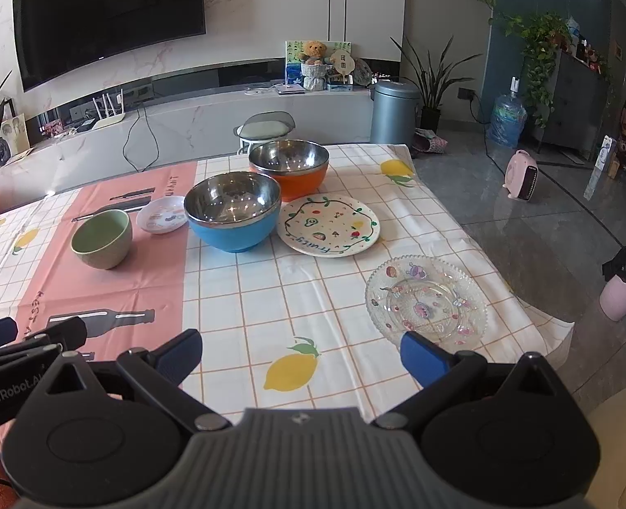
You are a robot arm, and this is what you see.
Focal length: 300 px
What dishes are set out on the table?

A green bowl, blue and orange metal-lined bowls, a small plate, a decorated plate and a clear glass dish

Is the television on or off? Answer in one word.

Off

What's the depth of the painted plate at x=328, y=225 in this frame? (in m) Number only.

0.442

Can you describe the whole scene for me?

A table with a checked, lemon-patterned cloth holds several bowls and plates in what looks like a living room. Behind it are a wall-mounted screen, a long pale ledge with small items on it, a lidded bin and some green plants. Black gripper parts with blue tips reach in from the bottom of the view.

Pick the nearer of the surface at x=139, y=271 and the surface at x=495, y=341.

surface at x=495, y=341

